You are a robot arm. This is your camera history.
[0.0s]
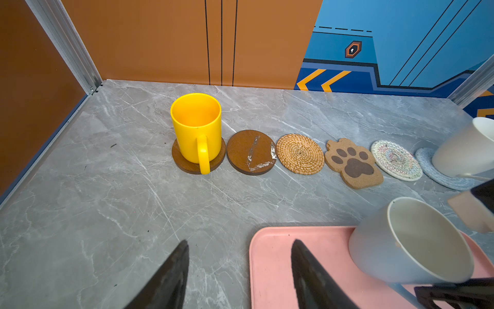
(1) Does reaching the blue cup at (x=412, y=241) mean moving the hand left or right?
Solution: right
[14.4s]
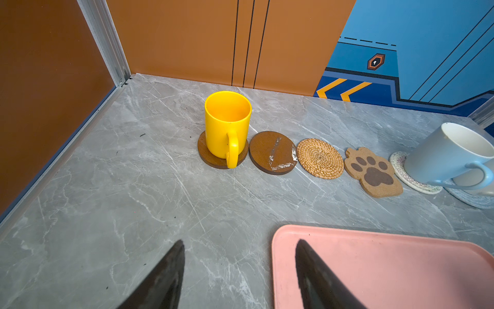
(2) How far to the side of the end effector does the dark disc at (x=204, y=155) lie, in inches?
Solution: 3in to the left
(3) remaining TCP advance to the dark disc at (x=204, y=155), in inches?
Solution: 10in
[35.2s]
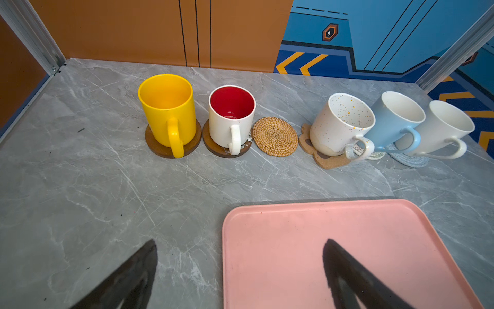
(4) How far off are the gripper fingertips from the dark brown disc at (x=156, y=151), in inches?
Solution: 11in
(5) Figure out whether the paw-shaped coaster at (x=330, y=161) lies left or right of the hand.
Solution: right
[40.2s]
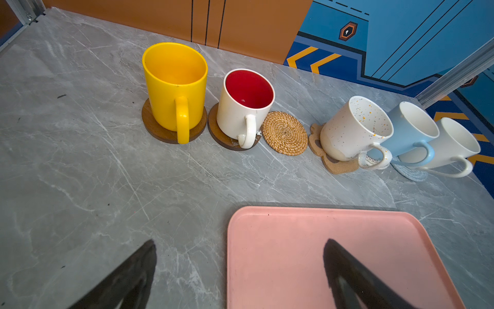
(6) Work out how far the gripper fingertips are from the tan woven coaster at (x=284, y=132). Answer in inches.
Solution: 12in
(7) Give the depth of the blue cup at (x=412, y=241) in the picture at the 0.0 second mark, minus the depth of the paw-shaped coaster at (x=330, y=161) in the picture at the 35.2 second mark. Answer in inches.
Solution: -5in
